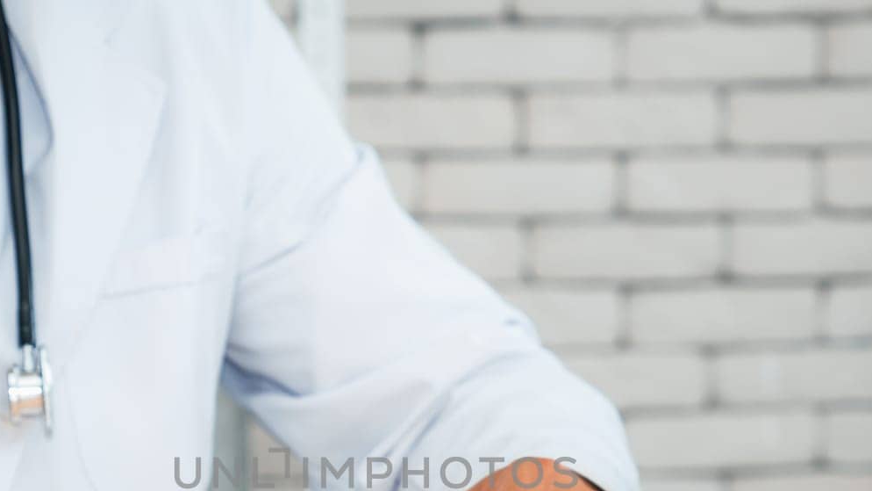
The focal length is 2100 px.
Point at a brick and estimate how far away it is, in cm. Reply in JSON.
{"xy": [625, 250], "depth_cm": 190.1}
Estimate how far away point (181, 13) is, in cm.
148.0
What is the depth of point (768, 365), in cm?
193.0
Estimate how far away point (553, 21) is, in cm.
186.2
